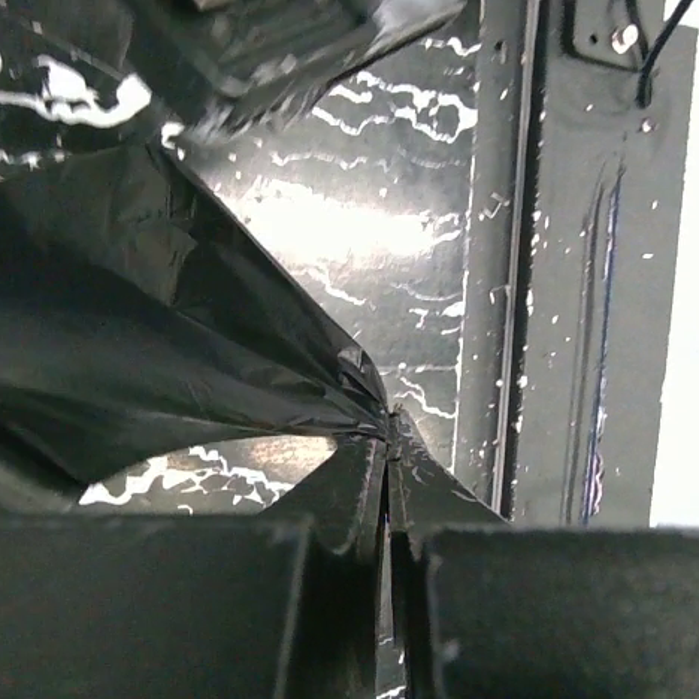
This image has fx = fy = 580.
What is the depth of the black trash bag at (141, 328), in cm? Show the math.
Physical size: about 13.9 cm
Edges: (113, 150), (161, 453)
Size in the image = sqrt((161 - 113)^2 + (453 - 150)^2) = 307 px
Depth = focal length * physical size / size in the image = 580 * 13.9 / 307 = 26.3 cm
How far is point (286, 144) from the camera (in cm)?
28.2
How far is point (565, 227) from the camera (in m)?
0.354
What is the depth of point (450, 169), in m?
0.319
